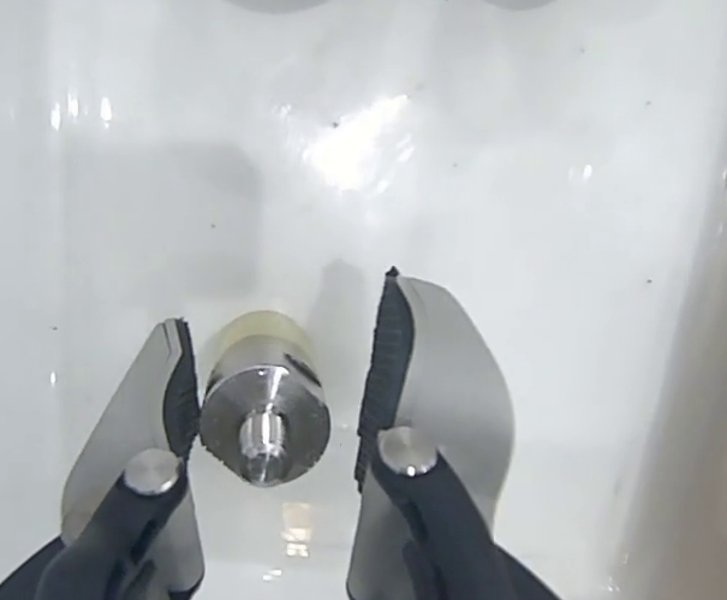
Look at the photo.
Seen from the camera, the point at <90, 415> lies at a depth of 15 cm.
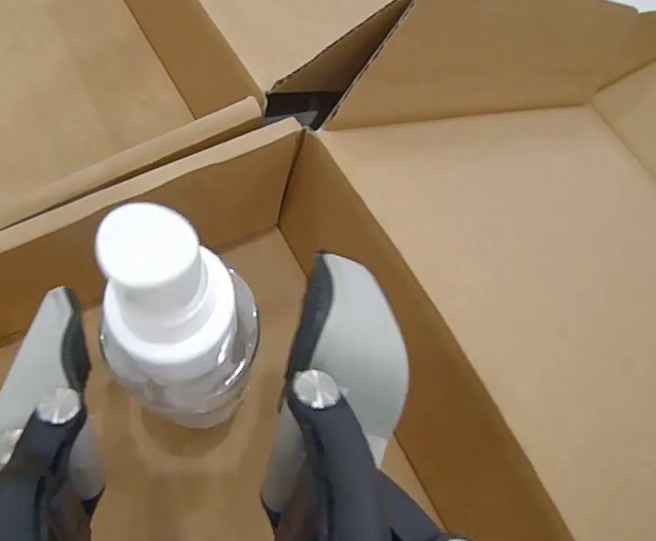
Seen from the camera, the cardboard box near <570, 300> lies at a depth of 18 cm.
